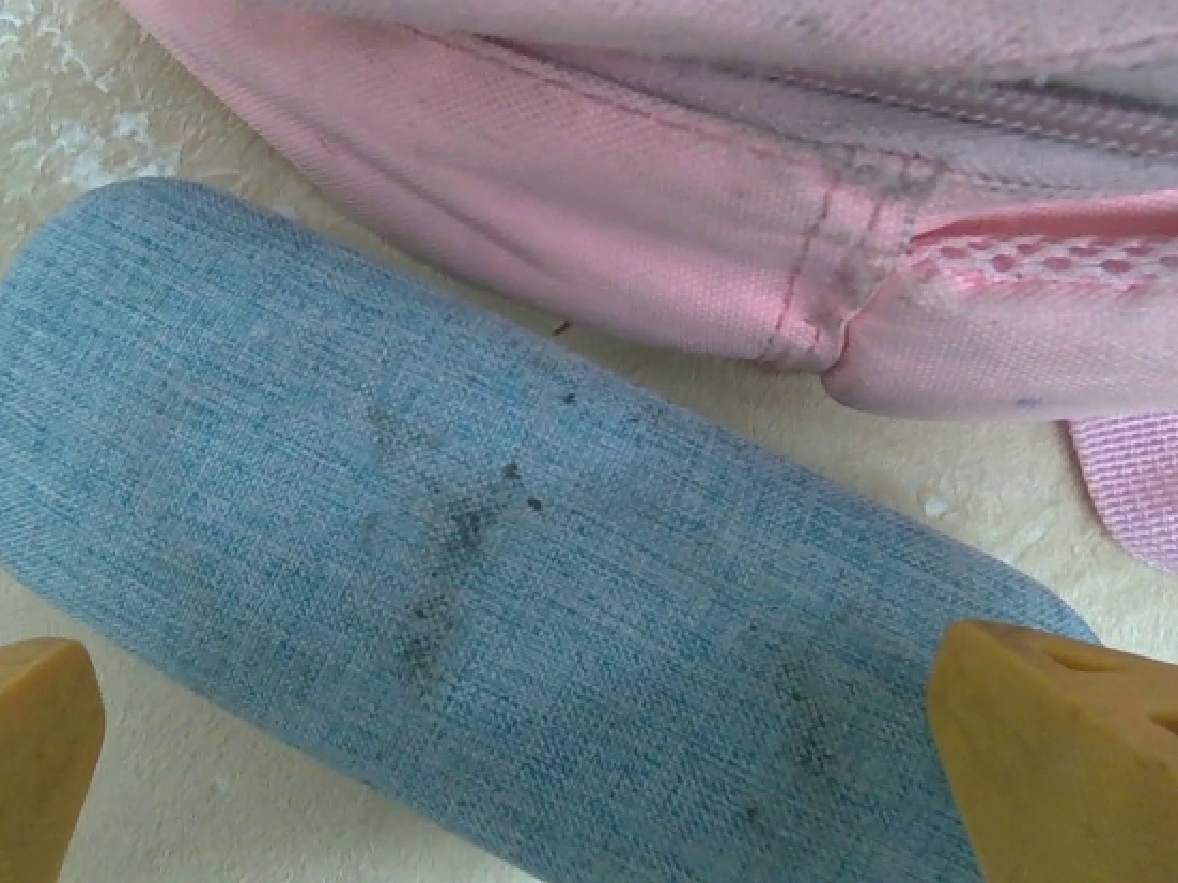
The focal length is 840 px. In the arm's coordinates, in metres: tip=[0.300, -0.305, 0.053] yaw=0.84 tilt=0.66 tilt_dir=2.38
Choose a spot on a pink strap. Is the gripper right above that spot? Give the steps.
Pink strap: at (1136, 490)
Where the gripper would land: (515, 671)
Gap right in the picture ≈ 0.102 m
Gap up in the picture ≈ 0.023 m
Picture right, in the arm's axes = (cos(yaw), sin(yaw)) = (cos(0.84), sin(0.84)) = (0.667, 0.745)
Picture up, in the arm's axes = (-sin(yaw), cos(yaw)) = (-0.745, 0.667)
Move = gap right × picture right + gap up × picture up = 0.102 × (0.667, 0.745) + 0.023 × (-0.745, 0.667) = (0.051, 0.091) m
New position = tip + move = (0.300, -0.305) + (0.051, 0.091) = (0.351, -0.214) m
Length of the move = √(0.051² + 0.091²) = 0.104 m
Lined up (within 0.02 m)? 0.104 ≥ 0.02, so no
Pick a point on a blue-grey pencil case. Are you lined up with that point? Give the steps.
Blue-grey pencil case: at (462, 541)
Where the gripper would land: (515, 671)
Gap right in the picture ≈ -0.006 m
Gap up in the picture ≈ 0.015 m
Picture right, in the arm's axes = (cos(yaw), sin(yaw)) = (cos(0.84), sin(0.84)) = (0.667, 0.745)
Picture up, in the arm's axes = (-sin(yaw), cos(yaw)) = (-0.745, 0.667)
Move = gap right × picture right + gap up × picture up = -0.006 × (0.667, 0.745) + 0.015 × (-0.745, 0.667) = (-0.015, 0.006) m
New position = tip + move = (0.300, -0.305) + (-0.015, 0.006) = (0.285, -0.299) m
Length of the move = √((-0.015)² + 0.006²) = 0.016 m
Lined up (within 0.02 m)? 0.016 < 0.02, so yes
